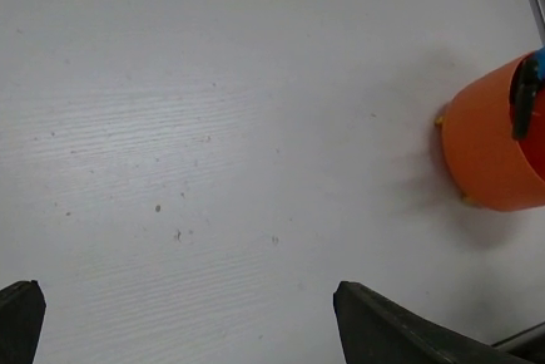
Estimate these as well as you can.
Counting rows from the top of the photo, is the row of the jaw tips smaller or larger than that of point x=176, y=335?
The row number is smaller for the jaw tips.
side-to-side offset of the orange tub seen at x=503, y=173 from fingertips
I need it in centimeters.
My estimate is 28.3 cm to the right.
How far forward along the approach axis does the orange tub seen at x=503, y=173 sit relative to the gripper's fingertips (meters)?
Roughly 0.251 m ahead of the tips.
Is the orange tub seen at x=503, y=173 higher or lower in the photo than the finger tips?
In the photo, the orange tub seen at x=503, y=173 appears higher than the finger tips.
